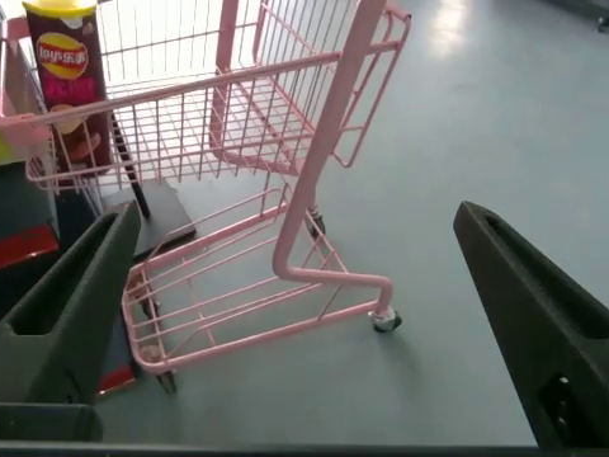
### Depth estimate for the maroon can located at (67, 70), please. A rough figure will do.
It's 41 cm away.

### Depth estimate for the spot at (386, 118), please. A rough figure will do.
It's 171 cm away.

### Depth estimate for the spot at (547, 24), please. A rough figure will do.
It's 239 cm away.

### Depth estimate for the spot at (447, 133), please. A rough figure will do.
It's 169 cm away.

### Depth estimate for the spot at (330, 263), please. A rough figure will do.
It's 123 cm away.

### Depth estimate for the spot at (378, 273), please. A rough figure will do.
It's 124 cm away.

